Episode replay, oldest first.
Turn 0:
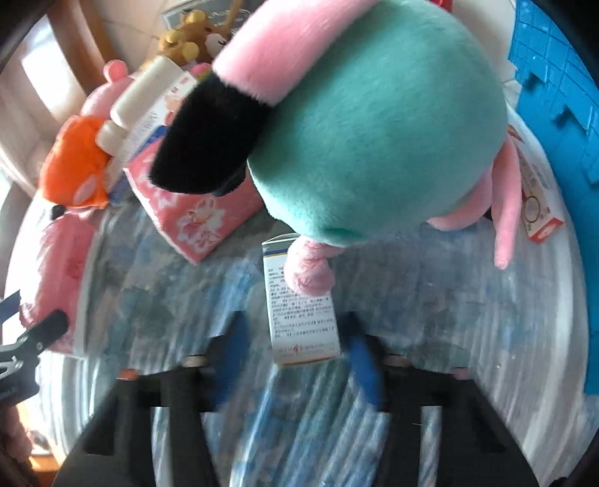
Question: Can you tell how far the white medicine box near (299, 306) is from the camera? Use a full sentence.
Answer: Relative to the camera, the white medicine box near (299, 306) sits at a depth of 9.8 cm.

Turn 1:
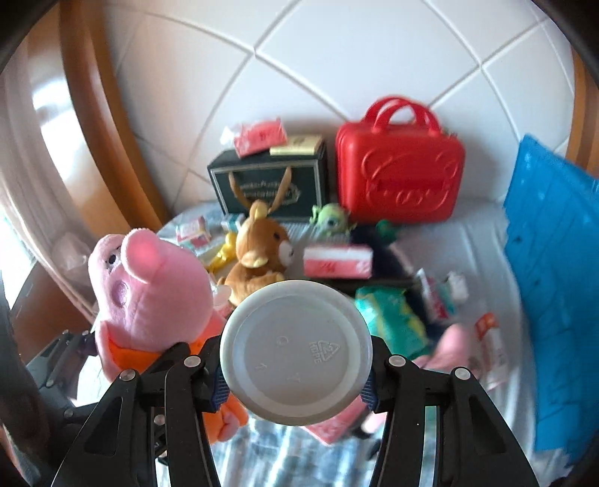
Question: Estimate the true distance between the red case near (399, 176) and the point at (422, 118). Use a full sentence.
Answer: From the red case near (399, 176) to the point at (422, 118) it is 17.3 cm.

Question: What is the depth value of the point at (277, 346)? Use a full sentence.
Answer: In this image, the depth of the point at (277, 346) is roughly 8.0 cm.

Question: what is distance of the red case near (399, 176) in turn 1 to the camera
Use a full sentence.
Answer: The distance between the lens and the red case near (399, 176) in turn 1 is 44.5 cm.

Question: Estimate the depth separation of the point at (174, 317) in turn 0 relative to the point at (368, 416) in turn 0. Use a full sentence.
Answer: The depth gap between the point at (368, 416) in turn 0 and the farther point at (174, 317) in turn 0 is 2.8 cm.

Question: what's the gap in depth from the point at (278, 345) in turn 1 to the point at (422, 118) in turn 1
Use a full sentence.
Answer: Compared with the point at (278, 345) in turn 1, the point at (422, 118) in turn 1 is farther from the lens by 33.6 cm.

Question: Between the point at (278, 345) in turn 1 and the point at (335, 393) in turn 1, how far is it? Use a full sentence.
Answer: Taking depth into account, the point at (335, 393) in turn 1 and the point at (278, 345) in turn 1 are 2.9 cm apart.

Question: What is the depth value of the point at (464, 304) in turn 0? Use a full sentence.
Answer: The range from the camera to the point at (464, 304) in turn 0 is 11.0 cm.

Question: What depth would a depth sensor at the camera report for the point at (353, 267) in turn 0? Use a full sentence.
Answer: The point at (353, 267) in turn 0 has a depth from the camera of 12.6 cm.

